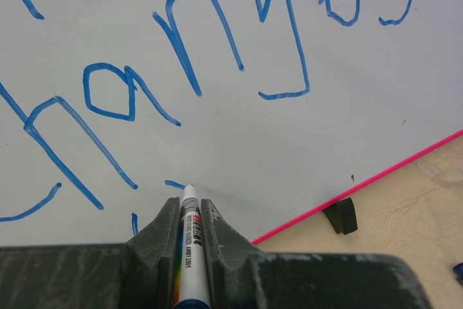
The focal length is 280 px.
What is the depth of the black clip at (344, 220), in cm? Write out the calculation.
Real size ≈ 3.0 cm
Opposite edges: (335, 202), (351, 232)
Apparent size = √((351 − 335)² + (232 − 202)²) = 34 px
Depth = focal length × real size ÷ apparent size = 280 × 3.0 ÷ 34 = 24.7 cm
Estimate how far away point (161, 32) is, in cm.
15.6
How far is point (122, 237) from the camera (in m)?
0.20
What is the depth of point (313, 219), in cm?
25.9
